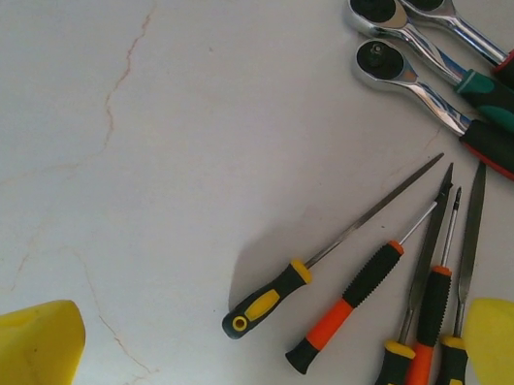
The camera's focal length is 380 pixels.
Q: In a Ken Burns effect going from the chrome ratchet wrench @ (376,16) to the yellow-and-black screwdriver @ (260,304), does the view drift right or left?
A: Left.
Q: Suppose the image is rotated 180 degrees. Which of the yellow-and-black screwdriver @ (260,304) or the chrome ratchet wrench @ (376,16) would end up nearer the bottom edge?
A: The chrome ratchet wrench.
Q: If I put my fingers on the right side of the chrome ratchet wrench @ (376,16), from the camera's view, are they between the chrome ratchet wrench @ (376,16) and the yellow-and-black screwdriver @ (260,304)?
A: No.
